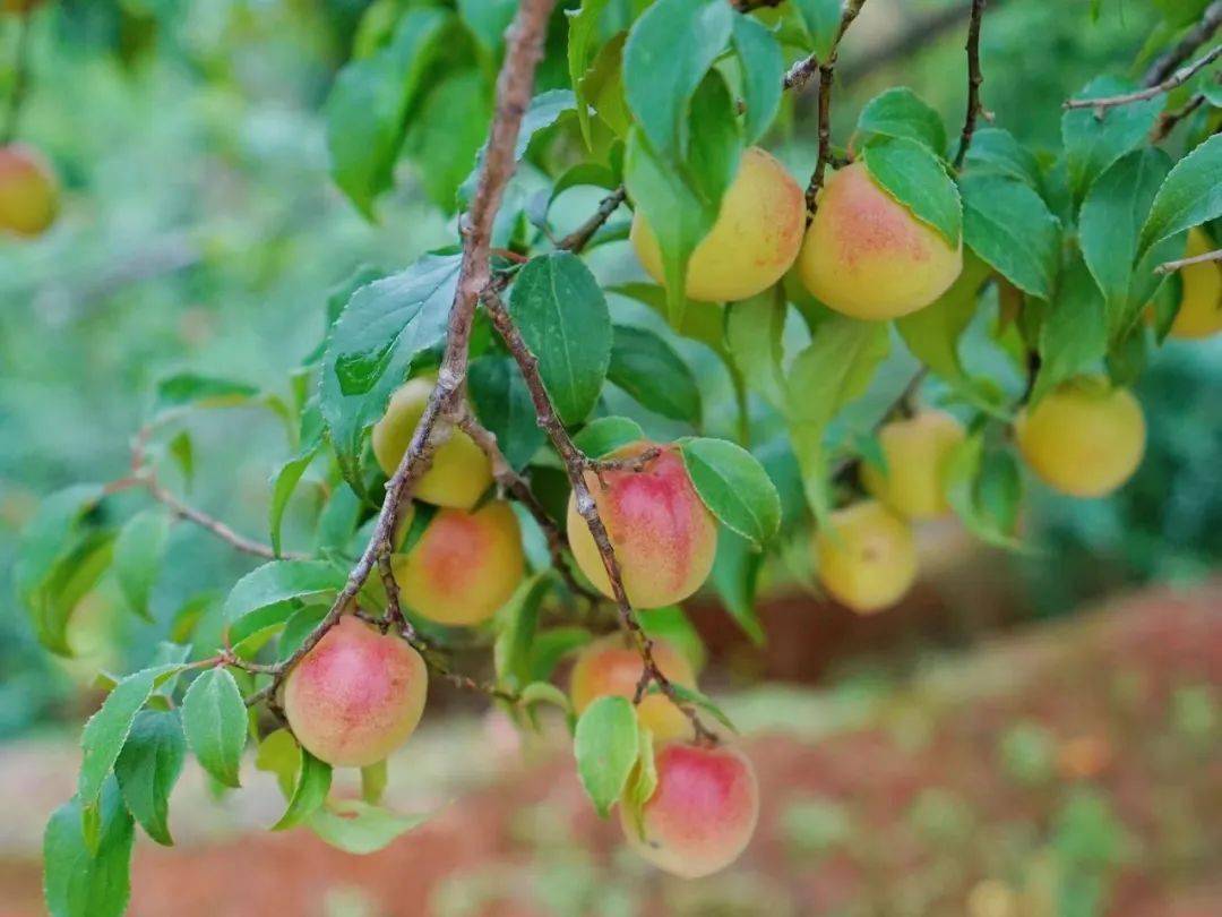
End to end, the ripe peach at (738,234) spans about 4.4cm.
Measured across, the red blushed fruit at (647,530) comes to 3.7cm.
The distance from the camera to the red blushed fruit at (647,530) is 46.9cm.
